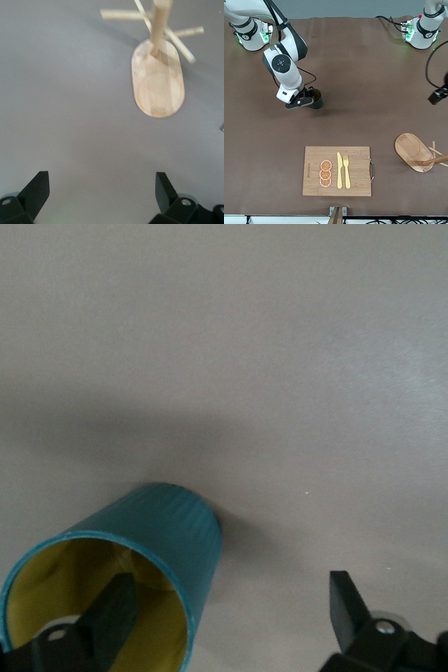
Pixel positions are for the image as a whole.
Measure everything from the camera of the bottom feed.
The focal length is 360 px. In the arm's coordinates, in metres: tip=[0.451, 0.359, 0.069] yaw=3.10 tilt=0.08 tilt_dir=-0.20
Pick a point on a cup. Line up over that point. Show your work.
Cup: at (175, 532)
Going straight down, the gripper lands at: (245, 534)
Offset right in the picture ≈ -0.028 m
Offset up in the picture ≈ 0.019 m
Picture right, in the arm's axes = (cos(yaw), sin(yaw)) = (cos(3.10), sin(3.10)) = (-0.999, 0.042)
Picture up, in the arm's axes = (-sin(yaw), cos(yaw)) = (-0.042, -0.999)
Move = offset right × picture right + offset up × picture up = -0.028 × (-0.999, 0.042) + 0.019 × (-0.042, -0.999) = (0.027, -0.020) m
Goal = tip + move = (0.451, 0.359) + (0.027, -0.020) = (0.478, 0.339) m
Length of the move = √(0.027² + (-0.020)²) = 0.034 m
Lined up before the move (within 0.02 m)? 0.034 ≥ 0.02, so no
